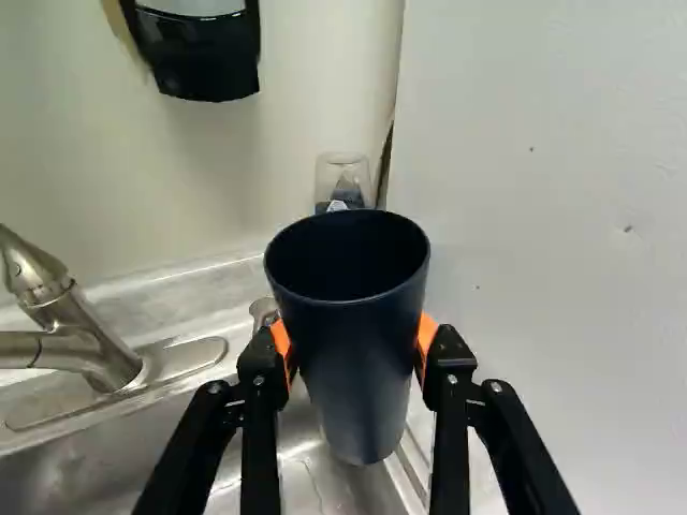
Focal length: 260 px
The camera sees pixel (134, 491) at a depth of 358 millimetres.
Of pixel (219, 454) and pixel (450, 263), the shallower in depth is pixel (219, 454).
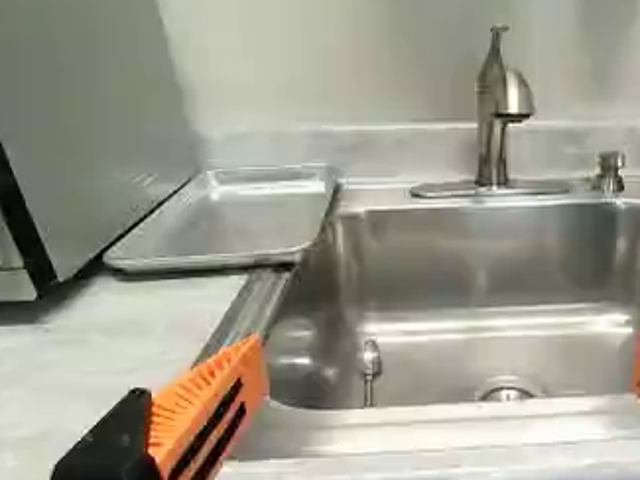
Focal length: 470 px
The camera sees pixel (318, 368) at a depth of 617 millimetres.
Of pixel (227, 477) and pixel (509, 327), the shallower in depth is pixel (227, 477).
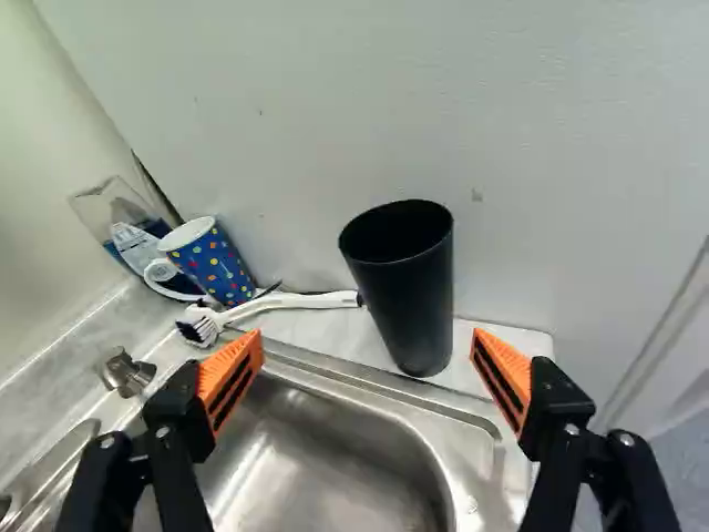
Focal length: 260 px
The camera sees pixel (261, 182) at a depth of 323 millimetres.
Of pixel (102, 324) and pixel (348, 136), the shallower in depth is pixel (348, 136).
